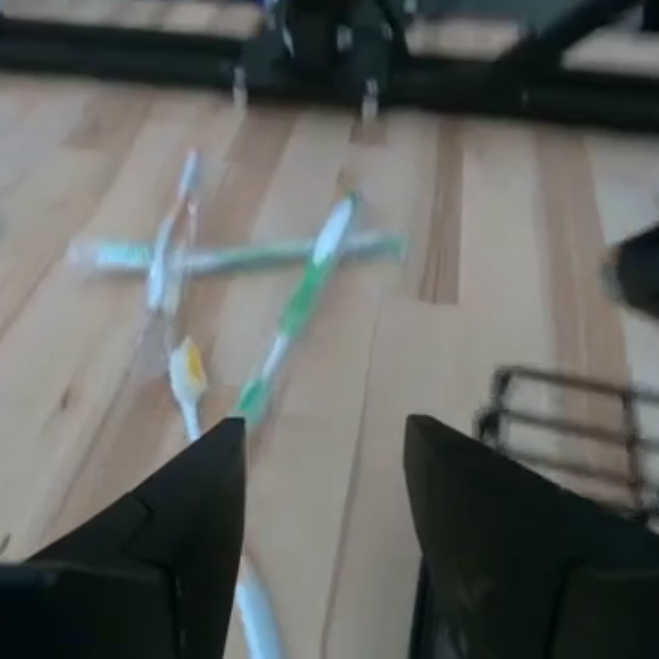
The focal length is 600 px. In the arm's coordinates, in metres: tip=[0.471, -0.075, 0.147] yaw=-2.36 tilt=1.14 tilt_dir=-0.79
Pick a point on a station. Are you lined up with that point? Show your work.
Station: at (630, 439)
Where the gripper would land if it went straight down: below the picture
Error right in the picture ≈ 0.157 m
Error up in the picture ≈ 0.100 m
Picture right, in the arm's axes = (cos(yaw), sin(yaw)) = (cos(-2.36), sin(-2.36)) = (-0.710, -0.704)
Picture up, in the arm's axes = (-sin(yaw), cos(yaw)) = (0.704, -0.710)
Move = error right * picture right + error up * picture up = 0.157 * (-0.710, -0.704) + 0.100 * (0.704, -0.710) = (-0.041, -0.182) m
Goal = tip + move = (0.471, -0.075) + (-0.041, -0.182) = (0.430, -0.257) m
Distance to move = sqrt((-0.041)^2 + (-0.182)^2) = 0.187 m
Lined up (within 0.02 m)? 0.187 >= 0.02, so no
